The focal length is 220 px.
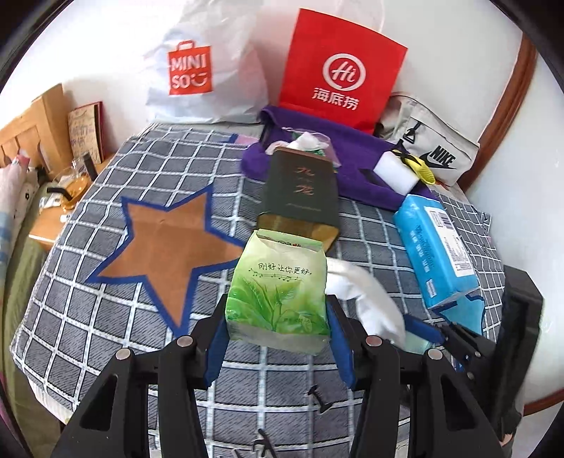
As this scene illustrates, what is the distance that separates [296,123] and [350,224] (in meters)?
0.257

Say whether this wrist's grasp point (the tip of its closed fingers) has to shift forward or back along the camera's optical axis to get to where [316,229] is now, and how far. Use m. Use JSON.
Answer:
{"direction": "forward", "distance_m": 0.066}

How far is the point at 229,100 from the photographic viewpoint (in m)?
0.317

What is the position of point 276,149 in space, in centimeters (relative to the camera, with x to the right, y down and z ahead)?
(-0.3, -11.8, 25.0)

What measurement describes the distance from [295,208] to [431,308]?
0.230 metres

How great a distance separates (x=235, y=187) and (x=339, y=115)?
0.300 metres

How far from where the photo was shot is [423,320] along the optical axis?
217mm

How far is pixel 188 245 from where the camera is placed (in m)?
0.217

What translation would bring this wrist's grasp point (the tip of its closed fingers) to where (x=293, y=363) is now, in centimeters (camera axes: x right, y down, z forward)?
(1.3, 7.0, 4.2)

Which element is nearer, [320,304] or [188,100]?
[320,304]

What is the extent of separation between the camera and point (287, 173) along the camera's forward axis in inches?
8.71

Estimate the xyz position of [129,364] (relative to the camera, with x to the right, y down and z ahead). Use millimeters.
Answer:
(-55, 44, 57)

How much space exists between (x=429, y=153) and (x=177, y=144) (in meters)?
0.555

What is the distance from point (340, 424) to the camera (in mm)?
143

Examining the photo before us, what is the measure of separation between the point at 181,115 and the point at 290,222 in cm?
33.9

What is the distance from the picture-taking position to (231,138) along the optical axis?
1.139 feet

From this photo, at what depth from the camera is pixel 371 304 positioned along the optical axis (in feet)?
0.603

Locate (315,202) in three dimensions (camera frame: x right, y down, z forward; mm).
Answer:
(35, -40, 202)

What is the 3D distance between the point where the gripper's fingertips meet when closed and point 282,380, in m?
0.089

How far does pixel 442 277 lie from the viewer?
0.206m

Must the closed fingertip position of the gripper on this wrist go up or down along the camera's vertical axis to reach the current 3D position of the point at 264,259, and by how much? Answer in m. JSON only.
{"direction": "up", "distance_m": 0.027}

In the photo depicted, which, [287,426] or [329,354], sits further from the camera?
[329,354]

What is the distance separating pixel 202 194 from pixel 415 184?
353mm

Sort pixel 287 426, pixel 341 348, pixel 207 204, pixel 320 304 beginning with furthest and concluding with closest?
pixel 207 204 → pixel 287 426 → pixel 320 304 → pixel 341 348

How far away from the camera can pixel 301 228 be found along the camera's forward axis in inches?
7.79

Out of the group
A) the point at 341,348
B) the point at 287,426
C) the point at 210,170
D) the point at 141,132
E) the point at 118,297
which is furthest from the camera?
the point at 141,132

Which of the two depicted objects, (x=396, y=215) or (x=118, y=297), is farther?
(x=396, y=215)
